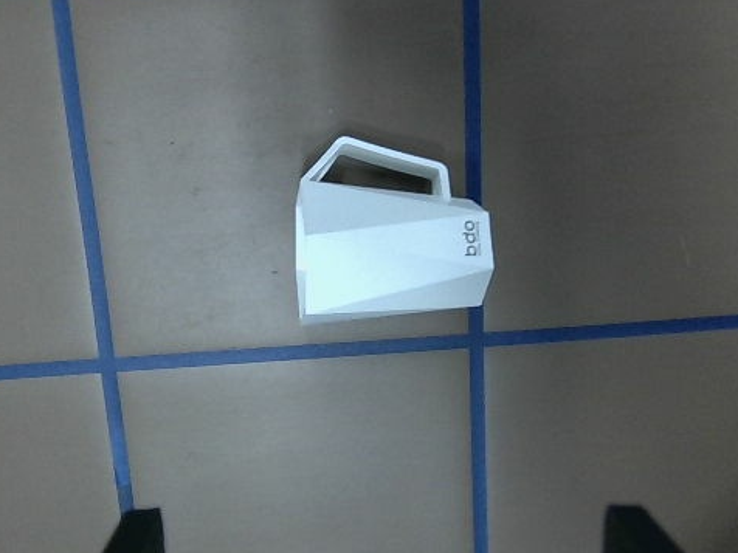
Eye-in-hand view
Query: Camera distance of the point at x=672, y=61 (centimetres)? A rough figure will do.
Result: About 45 centimetres
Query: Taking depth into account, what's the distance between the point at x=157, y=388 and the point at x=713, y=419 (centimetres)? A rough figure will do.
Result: About 38 centimetres
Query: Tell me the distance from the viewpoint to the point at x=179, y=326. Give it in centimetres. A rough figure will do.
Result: About 46 centimetres
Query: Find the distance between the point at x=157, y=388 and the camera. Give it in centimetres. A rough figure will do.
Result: About 47 centimetres
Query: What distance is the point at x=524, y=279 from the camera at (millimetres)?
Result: About 475 millimetres
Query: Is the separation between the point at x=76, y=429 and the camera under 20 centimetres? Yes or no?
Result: No
